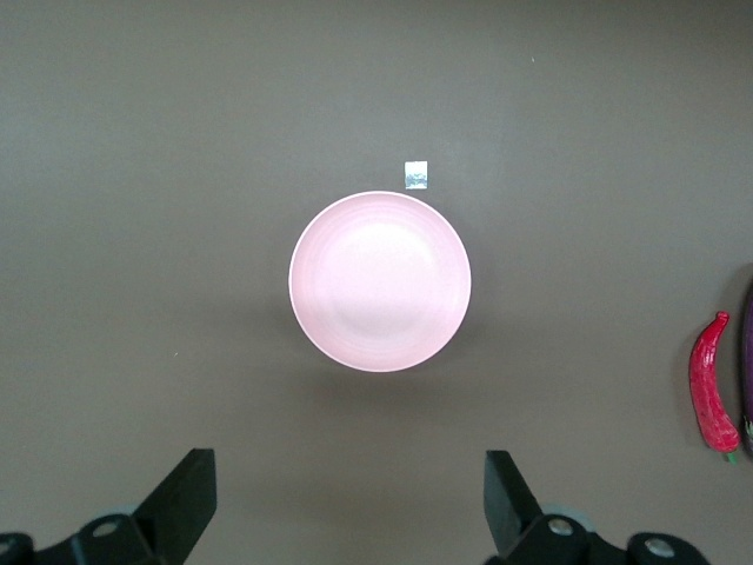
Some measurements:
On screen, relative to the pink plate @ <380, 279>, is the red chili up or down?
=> down
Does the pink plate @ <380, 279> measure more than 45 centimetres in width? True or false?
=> false
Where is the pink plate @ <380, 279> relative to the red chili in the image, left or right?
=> left
